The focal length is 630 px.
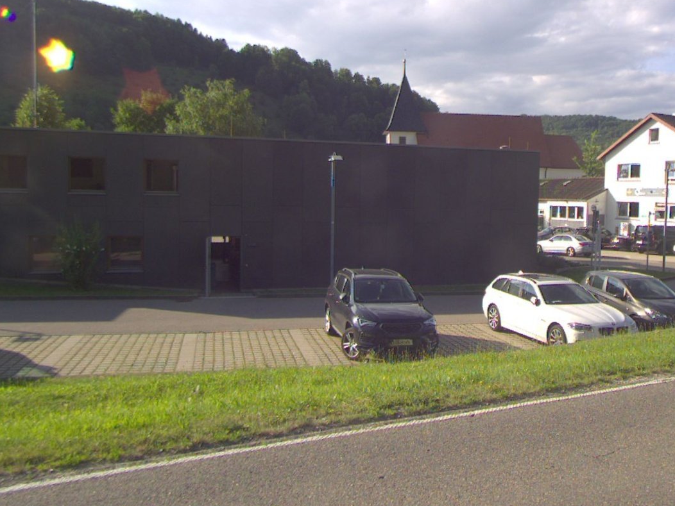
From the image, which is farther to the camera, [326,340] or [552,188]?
[552,188]

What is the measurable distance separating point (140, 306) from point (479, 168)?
14.9 metres

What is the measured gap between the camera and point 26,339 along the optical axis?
1410 centimetres

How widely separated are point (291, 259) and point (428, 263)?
5.80m

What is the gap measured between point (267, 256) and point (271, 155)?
3.80m

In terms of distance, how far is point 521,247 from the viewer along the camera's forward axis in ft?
89.7

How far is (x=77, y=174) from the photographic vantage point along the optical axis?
27.8m

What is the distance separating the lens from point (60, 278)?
23.6 m

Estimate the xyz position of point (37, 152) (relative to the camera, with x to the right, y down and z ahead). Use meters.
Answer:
(-10.46, -3.43, 23.37)

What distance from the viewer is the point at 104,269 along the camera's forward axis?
952 inches

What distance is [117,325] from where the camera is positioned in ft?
52.1

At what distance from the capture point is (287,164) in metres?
25.0

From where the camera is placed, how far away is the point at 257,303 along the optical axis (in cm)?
1954

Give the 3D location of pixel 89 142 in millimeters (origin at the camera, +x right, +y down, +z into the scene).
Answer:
(-8830, -3831, 23660)

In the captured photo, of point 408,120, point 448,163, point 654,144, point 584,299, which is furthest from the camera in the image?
point 408,120

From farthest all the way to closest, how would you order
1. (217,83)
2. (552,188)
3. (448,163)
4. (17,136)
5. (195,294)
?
(217,83), (552,188), (448,163), (17,136), (195,294)

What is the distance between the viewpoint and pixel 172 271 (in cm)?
2462

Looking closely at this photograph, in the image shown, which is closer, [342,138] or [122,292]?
[122,292]

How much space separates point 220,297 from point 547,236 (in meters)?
28.1

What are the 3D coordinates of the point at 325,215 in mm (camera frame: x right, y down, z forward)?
(-431, -1458, 25508)

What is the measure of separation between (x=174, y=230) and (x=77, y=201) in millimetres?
3454

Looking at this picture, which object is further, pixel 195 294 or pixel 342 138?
pixel 342 138

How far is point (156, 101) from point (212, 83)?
908 cm
